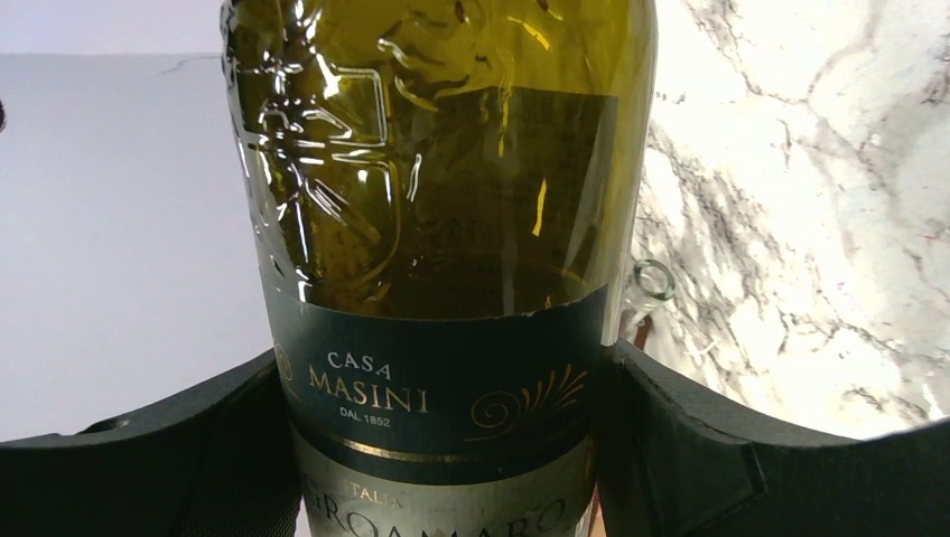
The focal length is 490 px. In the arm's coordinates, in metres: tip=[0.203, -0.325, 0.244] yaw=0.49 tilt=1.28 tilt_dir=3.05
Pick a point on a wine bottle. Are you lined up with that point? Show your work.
Wine bottle: pixel (440, 116)
Where the gripper would land, going straight down: (917, 262)
Offset right in the image ≈ 0.059 m, after correcting for the viewing angle (in raw pixels, the point is left of the landing spot)
Offset up in the image ≈ 0.064 m
Image right, in the arm's axes = (cos(yaw), sin(yaw)) = (cos(0.49), sin(0.49)) = (0.882, 0.471)
Image up, in the arm's axes = (-sin(yaw), cos(yaw)) = (-0.471, 0.882)
Move = offset right × image right + offset up × image up = 0.059 × (0.882, 0.471) + 0.064 × (-0.471, 0.882) = (0.022, 0.084) m
New position = tip + move = (0.203, -0.325) + (0.022, 0.084) = (0.225, -0.241) m
Distance to move = √(0.022² + 0.084²) = 0.087 m
Lined up (within 0.02 m)? 0.087 ≥ 0.02, so no
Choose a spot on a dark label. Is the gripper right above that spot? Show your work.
Dark label: pixel (434, 402)
Where the gripper would land, going straight down: (917, 262)
Offset right in the image ≈ 0.063 m, after correcting for the viewing angle (in raw pixels, the point is left of the landing spot)
Offset up in the image ≈ 0.020 m, after correcting for the viewing angle (in raw pixels, the point is below the landing spot)
Image right, in the arm's axes = (cos(yaw), sin(yaw)) = (cos(0.49), sin(0.49)) = (0.882, 0.471)
Image up, in the arm's axes = (-sin(yaw), cos(yaw)) = (-0.471, 0.882)
Move = offset right × image right + offset up × image up = 0.063 × (0.882, 0.471) + 0.020 × (-0.471, 0.882) = (0.046, 0.047) m
New position = tip + move = (0.203, -0.325) + (0.046, 0.047) = (0.249, -0.278) m
Distance to move = √(0.046² + 0.047²) = 0.066 m
Lined up (within 0.02 m)? 0.066 ≥ 0.02, so no
